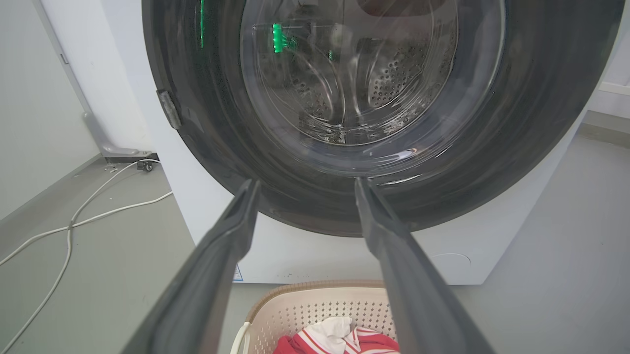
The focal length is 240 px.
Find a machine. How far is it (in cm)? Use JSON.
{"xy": [315, 257], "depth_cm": 48.2}
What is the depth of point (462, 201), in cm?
33.7
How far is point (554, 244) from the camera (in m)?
0.638
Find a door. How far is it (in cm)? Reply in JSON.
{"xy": [305, 181], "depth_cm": 35.7}
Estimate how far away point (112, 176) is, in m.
1.018
